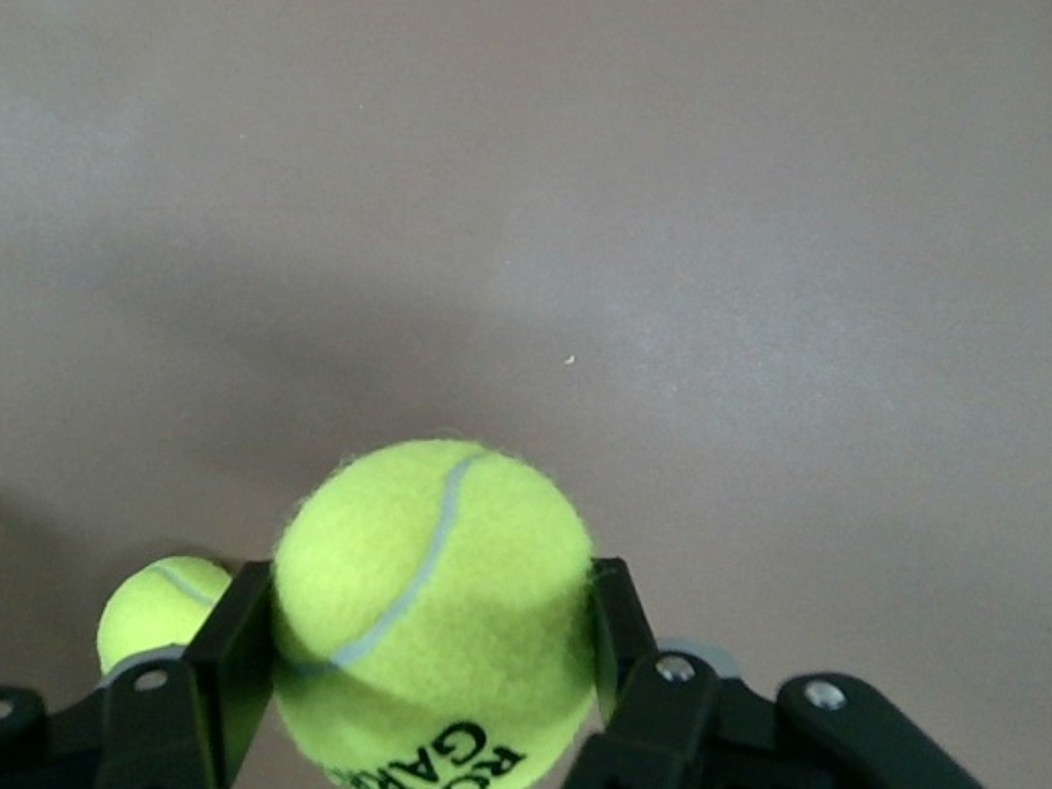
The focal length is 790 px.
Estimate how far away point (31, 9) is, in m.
0.43
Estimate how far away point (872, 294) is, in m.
0.39
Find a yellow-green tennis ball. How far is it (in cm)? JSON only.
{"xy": [433, 670], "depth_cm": 12.2}
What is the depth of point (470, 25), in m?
0.41
